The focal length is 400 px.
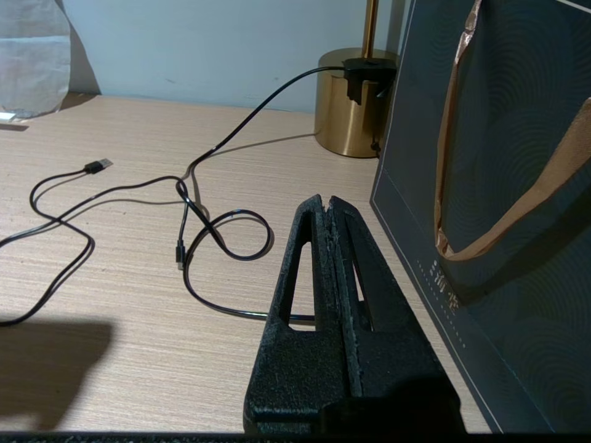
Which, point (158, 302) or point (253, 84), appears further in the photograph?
point (253, 84)

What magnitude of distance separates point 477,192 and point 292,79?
41.6 cm

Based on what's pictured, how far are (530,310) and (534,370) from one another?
0.123 feet

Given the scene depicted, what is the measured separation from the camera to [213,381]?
30.5 cm

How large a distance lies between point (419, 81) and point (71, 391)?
36.4 cm

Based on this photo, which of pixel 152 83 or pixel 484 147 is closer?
pixel 484 147

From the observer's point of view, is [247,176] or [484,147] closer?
[484,147]

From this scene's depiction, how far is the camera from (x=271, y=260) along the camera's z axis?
0.401 metres

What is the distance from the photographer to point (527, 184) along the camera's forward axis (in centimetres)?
22.4

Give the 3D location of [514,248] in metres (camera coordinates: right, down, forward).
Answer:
(0.134, 0.016, 0.242)

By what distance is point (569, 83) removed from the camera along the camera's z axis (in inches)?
7.42

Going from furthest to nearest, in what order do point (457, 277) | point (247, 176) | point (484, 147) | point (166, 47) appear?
point (166, 47)
point (247, 176)
point (457, 277)
point (484, 147)

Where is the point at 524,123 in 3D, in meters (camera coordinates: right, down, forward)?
(0.127, -0.054, 0.220)

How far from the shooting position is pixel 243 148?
55.4cm

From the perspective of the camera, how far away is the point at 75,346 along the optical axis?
32.1cm

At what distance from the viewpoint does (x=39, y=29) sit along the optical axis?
1.788 feet

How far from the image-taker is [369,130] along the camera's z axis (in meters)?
0.523

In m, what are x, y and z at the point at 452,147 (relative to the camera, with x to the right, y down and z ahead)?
(0.113, -0.053, 0.285)

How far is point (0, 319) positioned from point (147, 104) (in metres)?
0.403

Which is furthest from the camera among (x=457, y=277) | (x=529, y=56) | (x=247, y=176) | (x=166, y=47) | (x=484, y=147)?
(x=166, y=47)

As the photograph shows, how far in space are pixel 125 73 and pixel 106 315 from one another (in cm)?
44.2

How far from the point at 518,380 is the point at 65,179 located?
507 mm

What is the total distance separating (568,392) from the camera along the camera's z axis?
21.5cm
